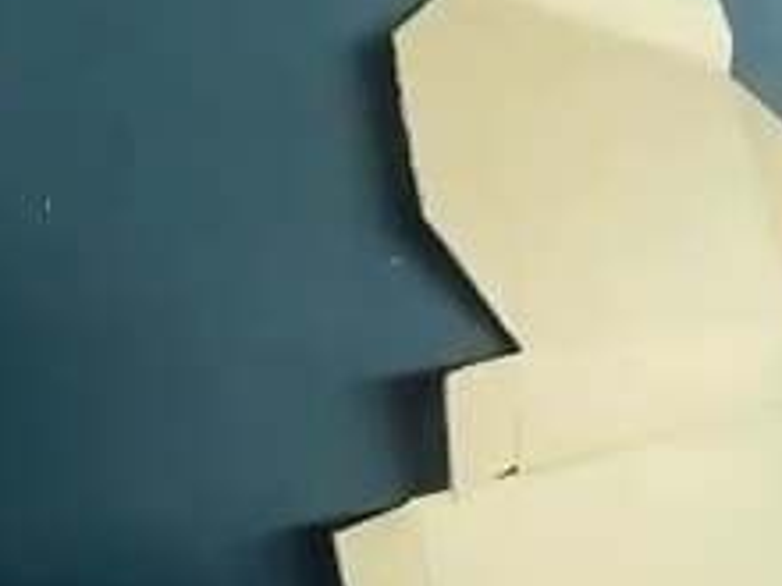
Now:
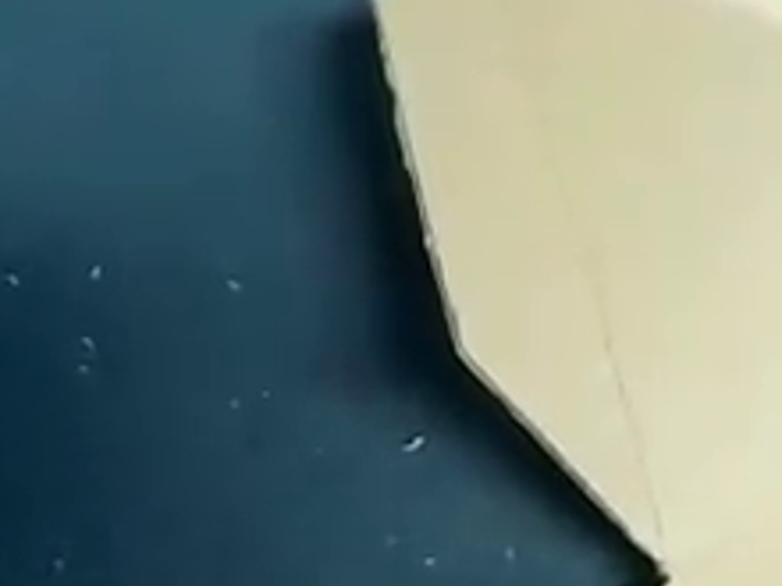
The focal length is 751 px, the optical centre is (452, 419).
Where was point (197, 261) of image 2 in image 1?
[294, 162]
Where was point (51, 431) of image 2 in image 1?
[223, 231]
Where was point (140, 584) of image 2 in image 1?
[259, 307]
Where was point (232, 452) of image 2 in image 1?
[306, 253]
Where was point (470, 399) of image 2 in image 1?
[419, 247]
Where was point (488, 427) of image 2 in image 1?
[427, 262]
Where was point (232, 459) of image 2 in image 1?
[306, 256]
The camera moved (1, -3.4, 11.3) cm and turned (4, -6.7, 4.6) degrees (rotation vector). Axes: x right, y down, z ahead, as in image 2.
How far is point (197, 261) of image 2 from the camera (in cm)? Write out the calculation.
In image 1: (294, 162)
Lens distortion: too large to triangulate
Estimated depth ~ 10.2 cm
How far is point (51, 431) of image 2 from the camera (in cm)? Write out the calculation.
In image 1: (223, 231)
Lens distortion: too large to triangulate
Estimated depth ~ 8.8 cm
